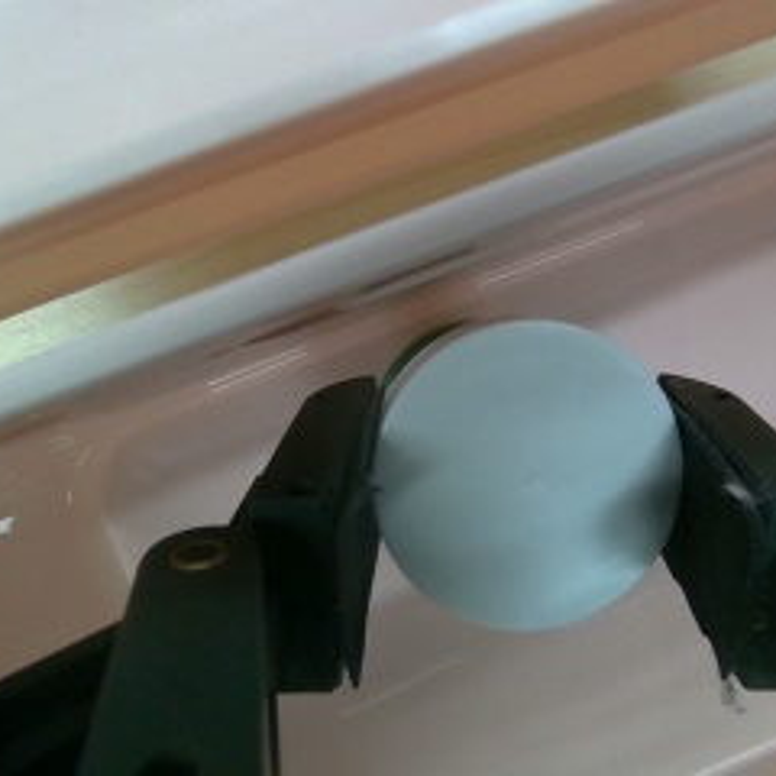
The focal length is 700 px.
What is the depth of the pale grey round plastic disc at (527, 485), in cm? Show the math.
Actual span ≈ 4.0 cm
Endpoints: (527, 321), (527, 628)
Span in pixels = 628 - 321 = 307 px
Distance = focal length · actual span / span in pixels = 700 · 4.0 / 307 = 9.1 cm
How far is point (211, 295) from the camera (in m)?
0.045
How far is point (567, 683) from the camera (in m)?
0.183
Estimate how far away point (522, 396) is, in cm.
8.9
